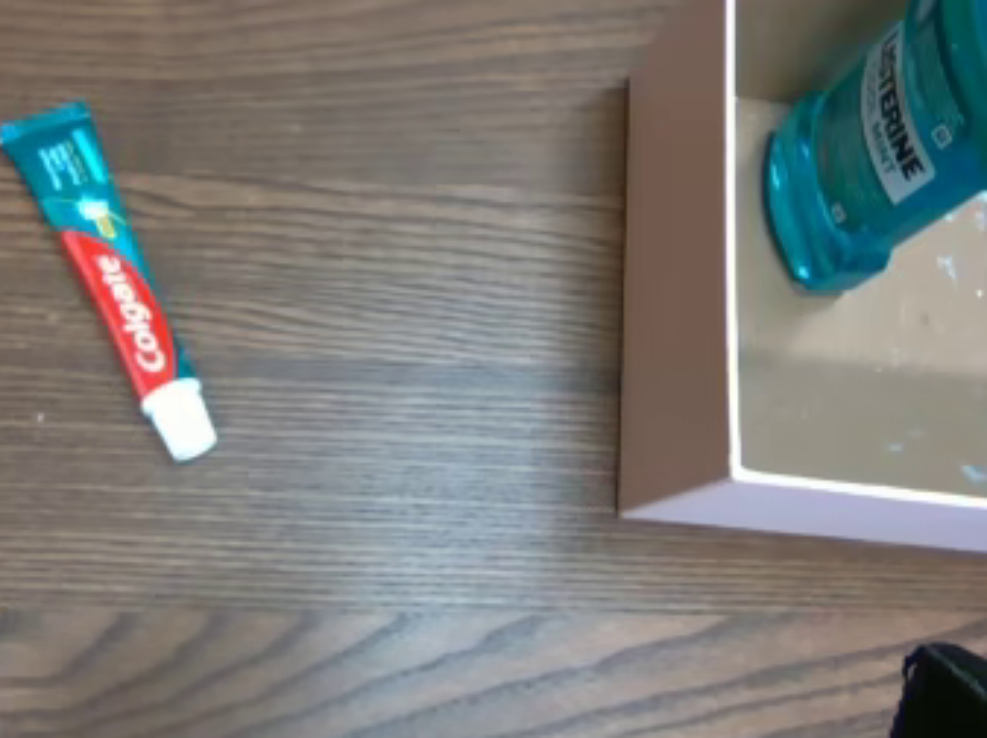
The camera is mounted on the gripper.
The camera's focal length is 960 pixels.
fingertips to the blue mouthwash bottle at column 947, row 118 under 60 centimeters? yes
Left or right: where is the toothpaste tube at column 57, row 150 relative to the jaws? Relative to the end effector, the toothpaste tube at column 57, row 150 falls on the left.
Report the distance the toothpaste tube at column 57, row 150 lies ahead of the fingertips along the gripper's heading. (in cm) Measured along the approach axis, the fingertips are short of the toothpaste tube at column 57, row 150 by 27.1 centimeters.
